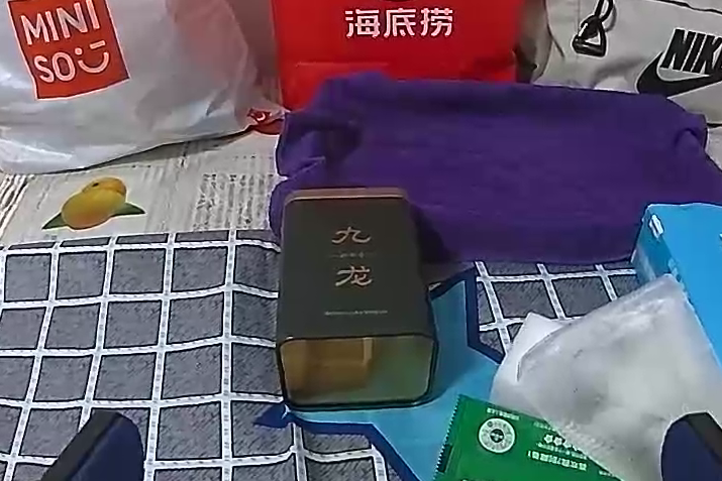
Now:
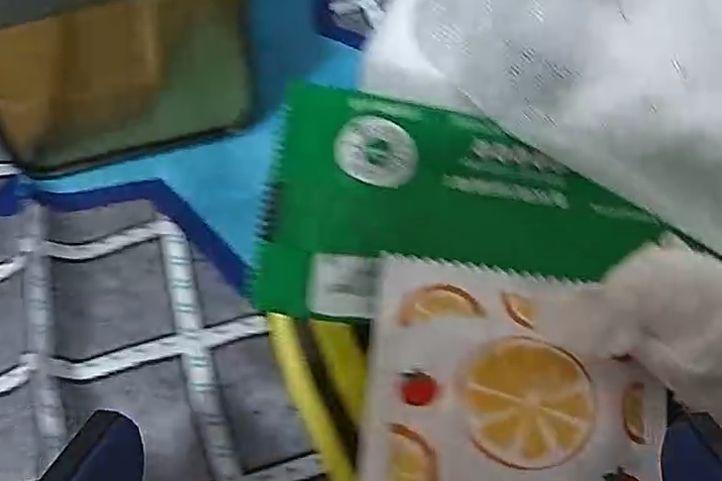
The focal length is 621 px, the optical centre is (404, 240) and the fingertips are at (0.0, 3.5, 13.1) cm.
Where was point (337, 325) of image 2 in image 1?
out of view
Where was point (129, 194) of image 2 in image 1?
[351, 429]
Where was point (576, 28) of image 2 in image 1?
[604, 379]
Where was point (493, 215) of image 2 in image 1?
[548, 471]
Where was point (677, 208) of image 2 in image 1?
[637, 478]
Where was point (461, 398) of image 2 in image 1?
out of view
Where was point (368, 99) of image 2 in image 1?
[496, 409]
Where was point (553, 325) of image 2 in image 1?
out of view
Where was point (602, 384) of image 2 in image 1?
out of view
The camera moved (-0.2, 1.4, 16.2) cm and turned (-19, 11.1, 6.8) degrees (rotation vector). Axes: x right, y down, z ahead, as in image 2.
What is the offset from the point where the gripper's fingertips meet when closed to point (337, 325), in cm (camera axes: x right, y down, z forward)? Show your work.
Same point in image 1: out of view, so can't triangulate
Estimated depth ≈ 13.4 cm
Right of the camera = (x − centre x) × depth / focal length = (337 − 404) × 13.4 / 621 = -1.4 cm
Down from the camera = (y − centre y) × depth / focal length = (325 − 240) × 13.4 / 621 = 1.8 cm
Offset = (right, down, depth) − fingertips = (-1.4, 1.8, 13.4) − (0.0, 3.5, 13.1) = (-1.4, -1.7, 0.3) cm
Between the fingers? maybe
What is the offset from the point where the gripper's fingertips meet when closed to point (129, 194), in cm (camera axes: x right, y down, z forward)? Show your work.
Same point in image 1: (351, 429)
Lens distortion: too large to triangulate
Estimated depth ≈ 18.3 cm
Right of the camera ≈ -8.7 cm
Down from the camera ≈ -1.5 cm
Offset = (right, down, depth) − fingertips = (-8.7, -1.5, 18.3) − (0.0, 3.5, 13.1) = (-8.7, -5.0, 5.2) cm
Between the fingers? no
